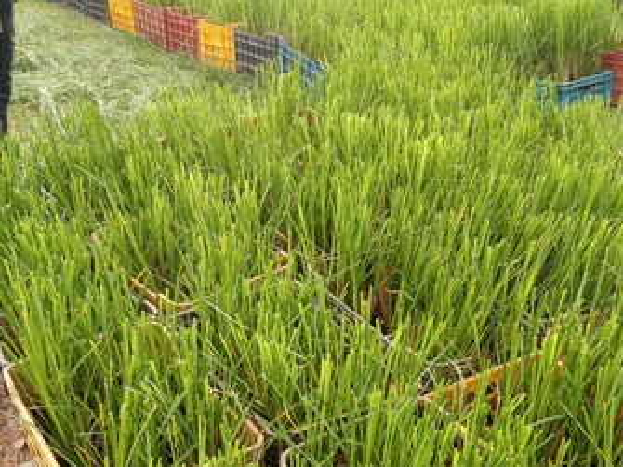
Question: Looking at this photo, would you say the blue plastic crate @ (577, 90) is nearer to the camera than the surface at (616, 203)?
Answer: no

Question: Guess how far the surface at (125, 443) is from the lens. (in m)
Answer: 2.117 m from the camera.

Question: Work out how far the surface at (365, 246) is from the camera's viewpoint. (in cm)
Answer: Around 261.5 cm.

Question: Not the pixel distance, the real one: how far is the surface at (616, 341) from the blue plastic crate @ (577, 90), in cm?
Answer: Looks like 242.6 cm.

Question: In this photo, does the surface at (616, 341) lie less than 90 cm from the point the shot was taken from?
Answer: no

